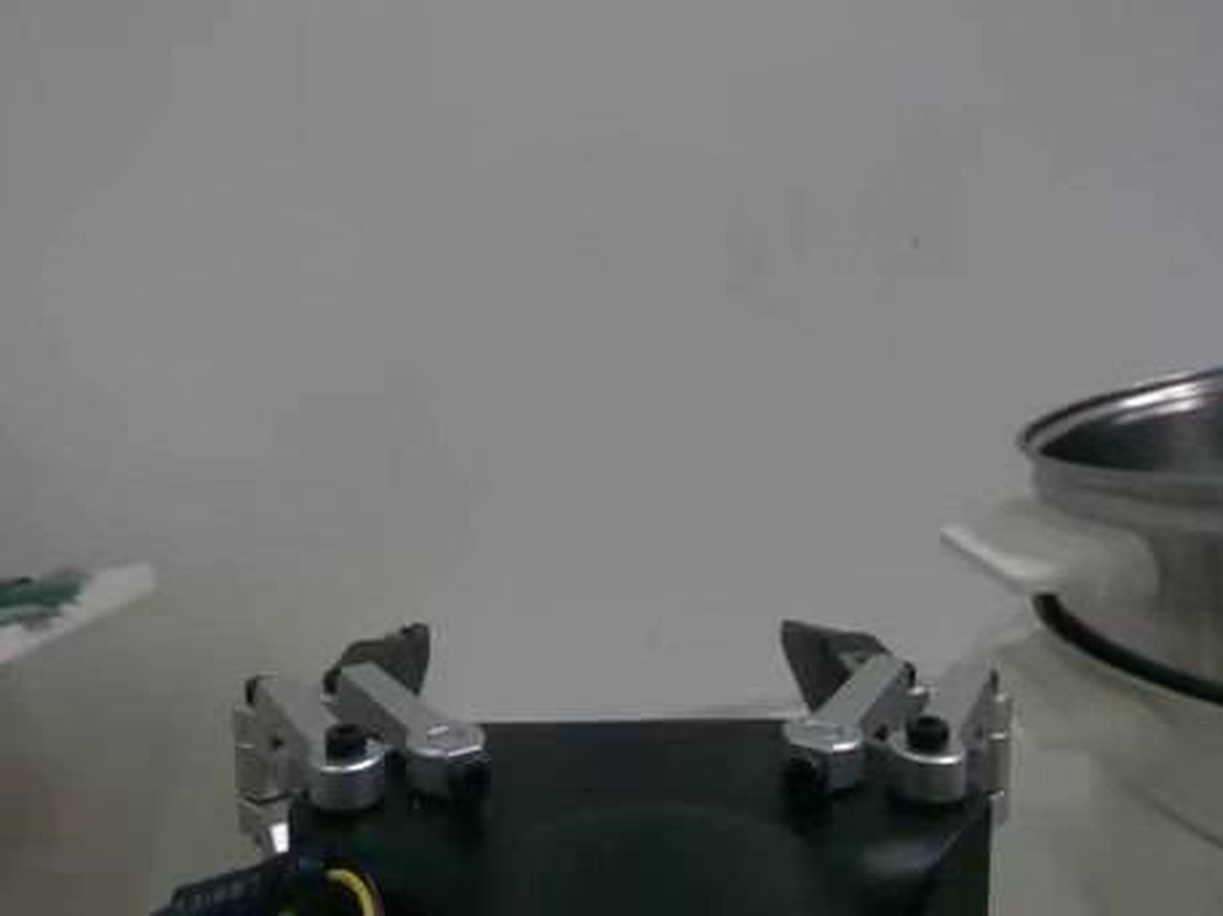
What's the range from the camera to the handle at (1045, 551)? A rough figure will do. Spell it out.

Thirty-one centimetres

how long the handle at (1045, 551) in real life
A rough figure will do. Spell it out.

Eight centimetres

